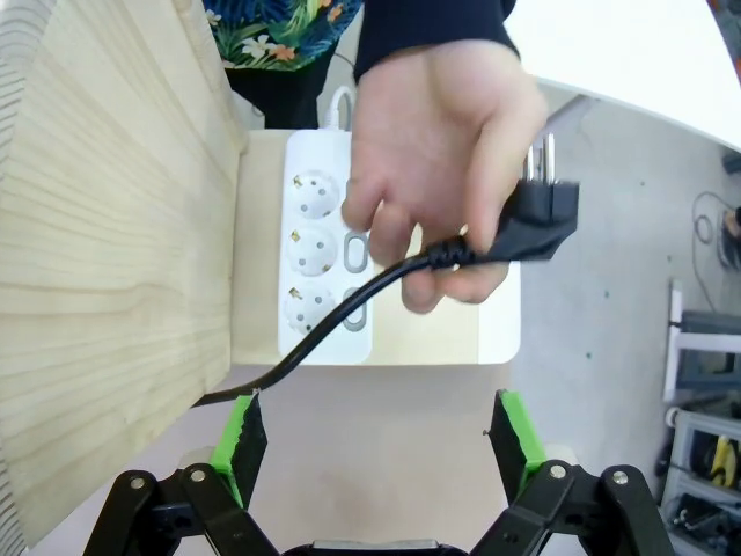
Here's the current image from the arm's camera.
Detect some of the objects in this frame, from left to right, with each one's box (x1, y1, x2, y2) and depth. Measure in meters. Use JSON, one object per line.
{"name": "light wooden board", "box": [0, 0, 243, 556], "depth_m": 0.120}
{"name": "light wooden board", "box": [232, 131, 487, 366], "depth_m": 0.353}
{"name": "white power strip", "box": [278, 130, 374, 365], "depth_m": 0.304}
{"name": "white table", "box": [506, 0, 741, 151], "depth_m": 0.500}
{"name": "gray storage shelf", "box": [660, 410, 741, 556], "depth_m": 1.259}

